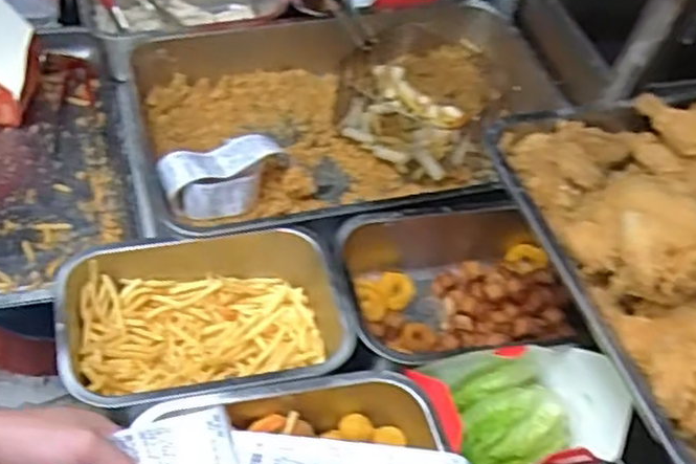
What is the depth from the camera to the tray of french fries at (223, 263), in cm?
85.9
